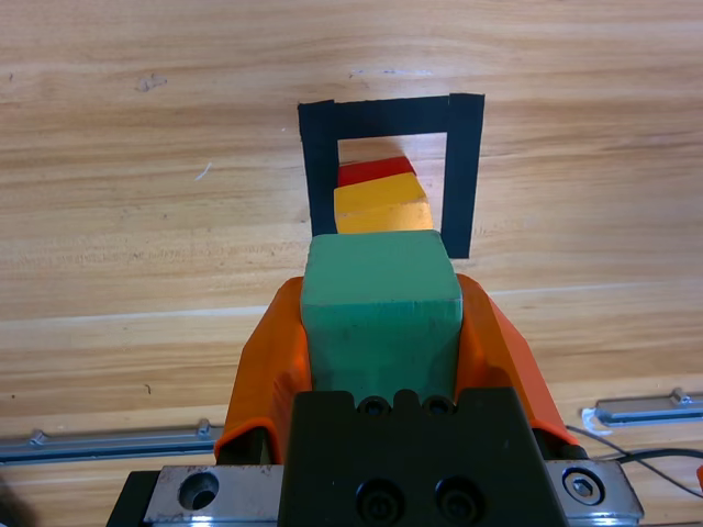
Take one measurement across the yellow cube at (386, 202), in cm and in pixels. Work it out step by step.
Actual size ≈ 4.0 cm
Edge pixels: (335, 206), (426, 200)
Size in the image = √((426 − 335)² + (206 − 200)²) = 91 px
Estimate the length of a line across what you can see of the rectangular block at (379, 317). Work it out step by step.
Actual size ≈ 4.1 cm
Edge pixels: (302, 320), (462, 314)
Size in the image = √((462 − 302)² + (320 − 314)²) = 160 px
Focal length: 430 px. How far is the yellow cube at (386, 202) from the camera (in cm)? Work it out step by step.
Distance from the camera = focal length × actual size / size in the image = 430 × 4.0 / 91 = 18.9 cm
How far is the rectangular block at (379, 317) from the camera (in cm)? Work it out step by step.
Distance from the camera = focal length × actual size / size in the image = 430 × 4.1 / 160 = 11.0 cm
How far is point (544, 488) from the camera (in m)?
0.06
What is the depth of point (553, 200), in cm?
26.7
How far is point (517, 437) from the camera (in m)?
0.07
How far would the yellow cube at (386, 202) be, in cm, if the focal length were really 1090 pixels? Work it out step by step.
Distance from the camera = focal length × actual size / size in the image = 1090 × 4.0 / 91 = 47.9 cm
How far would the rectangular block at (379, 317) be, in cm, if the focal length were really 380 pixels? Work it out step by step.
Distance from the camera = focal length × actual size / size in the image = 380 × 4.1 / 160 = 9.7 cm
